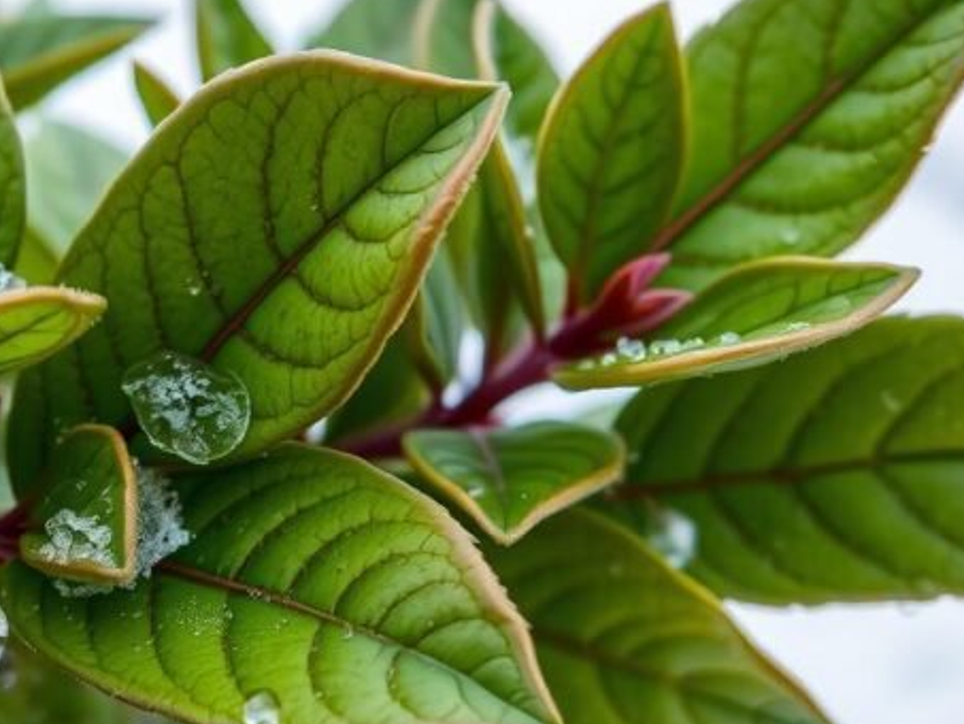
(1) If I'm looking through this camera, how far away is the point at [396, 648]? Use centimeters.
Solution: 20.1
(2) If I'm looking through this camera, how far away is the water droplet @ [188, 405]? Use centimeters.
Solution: 22.2
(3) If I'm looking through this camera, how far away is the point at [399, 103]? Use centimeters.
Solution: 20.4
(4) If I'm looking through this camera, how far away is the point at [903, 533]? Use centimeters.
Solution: 24.3
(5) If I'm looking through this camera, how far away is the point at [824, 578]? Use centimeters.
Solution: 24.6
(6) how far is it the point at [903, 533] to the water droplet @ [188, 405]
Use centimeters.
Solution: 7.0
